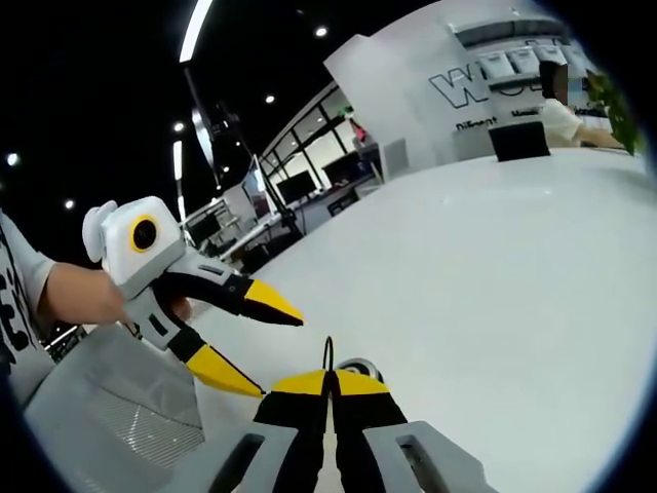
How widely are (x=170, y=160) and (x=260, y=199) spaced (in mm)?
2777

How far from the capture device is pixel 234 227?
389.0 cm

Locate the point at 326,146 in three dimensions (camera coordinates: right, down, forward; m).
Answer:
(-0.061, -1.895, 3.230)

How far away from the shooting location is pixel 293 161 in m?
3.83

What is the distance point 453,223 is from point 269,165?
4.59 metres

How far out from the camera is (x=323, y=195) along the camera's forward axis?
7.014 ft

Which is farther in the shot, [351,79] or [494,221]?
[351,79]

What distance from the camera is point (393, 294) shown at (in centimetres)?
24.4

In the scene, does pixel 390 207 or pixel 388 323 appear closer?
pixel 388 323

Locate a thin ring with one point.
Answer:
(330, 354)

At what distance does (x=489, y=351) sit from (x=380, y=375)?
0.09 m

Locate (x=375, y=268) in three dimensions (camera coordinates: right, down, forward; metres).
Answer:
(0.067, 0.011, 0.322)

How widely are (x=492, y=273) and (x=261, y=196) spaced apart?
2.546 feet

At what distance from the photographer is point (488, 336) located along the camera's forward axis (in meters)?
0.13

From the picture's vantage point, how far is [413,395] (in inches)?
4.84

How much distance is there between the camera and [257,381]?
0.20 metres

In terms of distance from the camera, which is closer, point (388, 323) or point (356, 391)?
point (356, 391)

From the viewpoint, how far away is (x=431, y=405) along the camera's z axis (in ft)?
0.36
